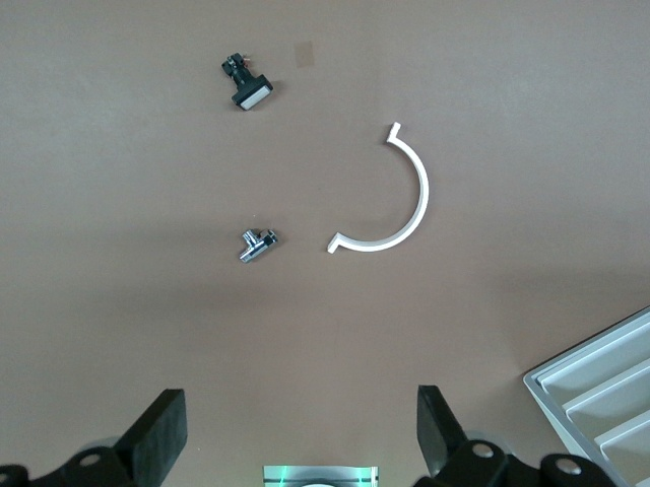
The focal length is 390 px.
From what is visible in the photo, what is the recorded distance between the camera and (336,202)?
1.802ft

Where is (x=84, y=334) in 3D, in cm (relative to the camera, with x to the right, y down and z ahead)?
(-38.1, 13.5, 61.1)

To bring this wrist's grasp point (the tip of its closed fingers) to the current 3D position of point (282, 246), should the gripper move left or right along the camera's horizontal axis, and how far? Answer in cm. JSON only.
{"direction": "left", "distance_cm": 5.5}

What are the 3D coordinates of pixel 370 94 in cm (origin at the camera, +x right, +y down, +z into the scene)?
(5.5, -20.1, 51.4)

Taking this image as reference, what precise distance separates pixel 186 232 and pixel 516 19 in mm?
519

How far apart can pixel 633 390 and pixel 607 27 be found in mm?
462

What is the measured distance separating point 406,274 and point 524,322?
0.633 ft

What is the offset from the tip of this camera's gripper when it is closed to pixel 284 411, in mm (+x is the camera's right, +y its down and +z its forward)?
(-60, 202, 470)

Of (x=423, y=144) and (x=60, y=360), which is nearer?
(x=423, y=144)

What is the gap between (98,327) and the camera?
0.608 metres

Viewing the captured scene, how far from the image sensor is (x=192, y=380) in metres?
0.626

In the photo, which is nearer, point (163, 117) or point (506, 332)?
point (163, 117)

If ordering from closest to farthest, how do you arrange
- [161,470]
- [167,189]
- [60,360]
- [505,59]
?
[161,470]
[505,59]
[167,189]
[60,360]

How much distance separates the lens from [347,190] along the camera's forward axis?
0.545 meters

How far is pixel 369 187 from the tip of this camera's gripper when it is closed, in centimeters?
41.1

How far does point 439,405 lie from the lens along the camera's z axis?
0.131 metres

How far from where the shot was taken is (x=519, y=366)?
0.600m

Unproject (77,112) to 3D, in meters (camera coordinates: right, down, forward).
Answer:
(-0.341, -0.185, 0.531)

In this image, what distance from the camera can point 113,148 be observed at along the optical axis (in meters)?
0.541

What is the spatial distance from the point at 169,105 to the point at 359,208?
0.292 metres

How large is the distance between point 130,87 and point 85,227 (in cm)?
21.1

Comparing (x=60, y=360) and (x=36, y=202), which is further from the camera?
(x=60, y=360)

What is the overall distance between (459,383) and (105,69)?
678mm

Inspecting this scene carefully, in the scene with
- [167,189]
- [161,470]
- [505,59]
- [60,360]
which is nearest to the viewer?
[161,470]

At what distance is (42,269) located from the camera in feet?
1.927

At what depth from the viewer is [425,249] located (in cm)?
56.1

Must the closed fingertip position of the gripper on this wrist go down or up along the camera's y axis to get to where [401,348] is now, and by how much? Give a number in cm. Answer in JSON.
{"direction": "down", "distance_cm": 9.1}
